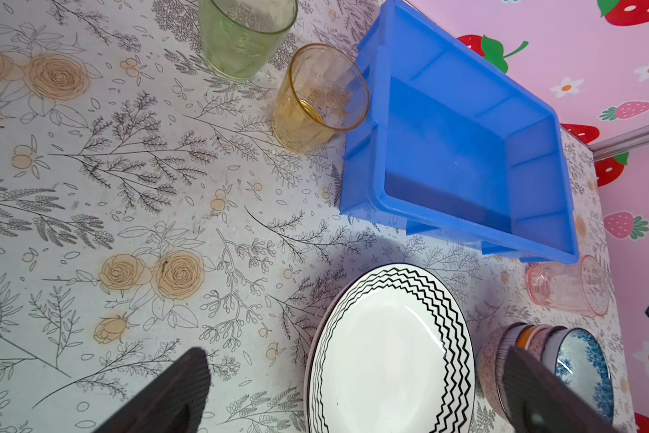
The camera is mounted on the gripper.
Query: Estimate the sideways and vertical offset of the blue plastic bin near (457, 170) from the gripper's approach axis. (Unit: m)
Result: right by 0.164 meters, down by 0.109 meters
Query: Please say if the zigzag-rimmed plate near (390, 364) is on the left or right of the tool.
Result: right
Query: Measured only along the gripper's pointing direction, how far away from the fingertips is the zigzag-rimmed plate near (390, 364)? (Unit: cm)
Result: approx. 15.9 centimeters
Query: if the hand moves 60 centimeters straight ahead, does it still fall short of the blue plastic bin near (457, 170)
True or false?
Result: false
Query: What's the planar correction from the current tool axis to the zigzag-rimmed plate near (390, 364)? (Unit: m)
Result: right by 0.038 meters, down by 0.225 meters
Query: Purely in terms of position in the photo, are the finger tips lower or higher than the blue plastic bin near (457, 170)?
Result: lower
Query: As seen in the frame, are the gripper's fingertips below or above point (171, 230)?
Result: below
